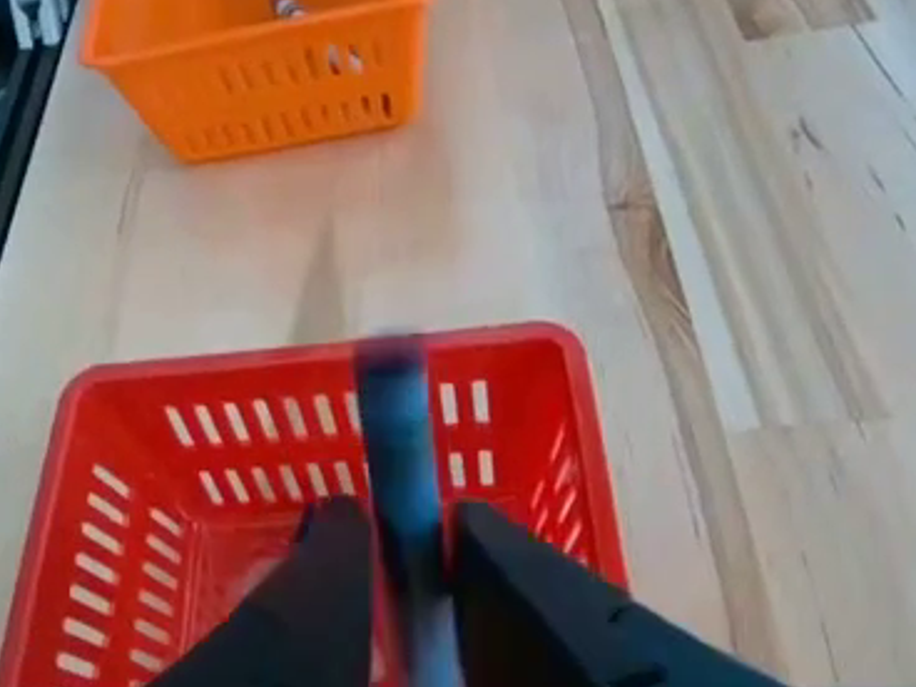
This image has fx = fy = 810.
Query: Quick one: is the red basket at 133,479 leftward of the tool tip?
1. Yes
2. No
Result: 1. Yes
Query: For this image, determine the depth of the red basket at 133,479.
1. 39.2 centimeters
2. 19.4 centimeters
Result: 2. 19.4 centimeters
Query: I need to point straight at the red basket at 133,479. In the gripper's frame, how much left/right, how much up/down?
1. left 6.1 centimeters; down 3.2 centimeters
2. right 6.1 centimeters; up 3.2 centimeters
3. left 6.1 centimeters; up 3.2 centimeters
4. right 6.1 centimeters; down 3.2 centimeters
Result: 1. left 6.1 centimeters; down 3.2 centimeters
